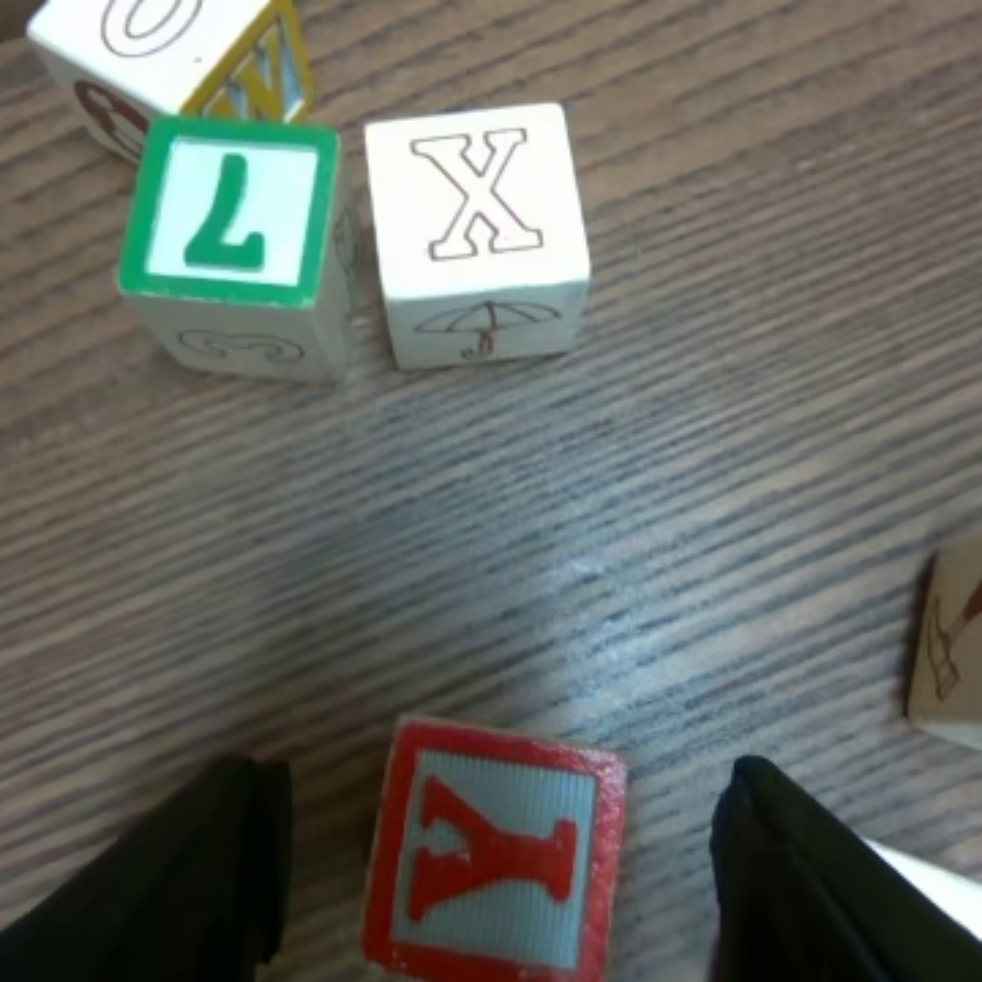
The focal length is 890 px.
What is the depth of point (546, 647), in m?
0.144
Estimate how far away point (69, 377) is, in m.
0.157
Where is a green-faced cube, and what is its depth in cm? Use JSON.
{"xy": [238, 255], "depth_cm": 12.7}
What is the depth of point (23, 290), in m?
0.161
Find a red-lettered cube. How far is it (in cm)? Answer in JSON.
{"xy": [500, 833], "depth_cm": 10.8}
